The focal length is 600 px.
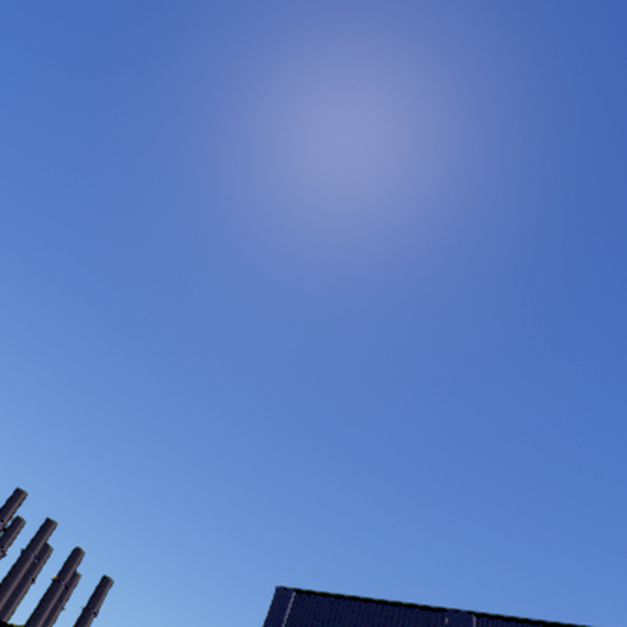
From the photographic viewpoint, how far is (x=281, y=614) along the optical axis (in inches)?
1075

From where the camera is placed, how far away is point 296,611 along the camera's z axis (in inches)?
1078

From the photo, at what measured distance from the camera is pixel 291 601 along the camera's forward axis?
91.0 ft

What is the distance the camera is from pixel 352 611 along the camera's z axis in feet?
86.3

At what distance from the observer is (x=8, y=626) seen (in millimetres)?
2371

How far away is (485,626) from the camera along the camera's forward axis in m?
23.8

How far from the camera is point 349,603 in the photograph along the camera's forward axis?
2664 centimetres
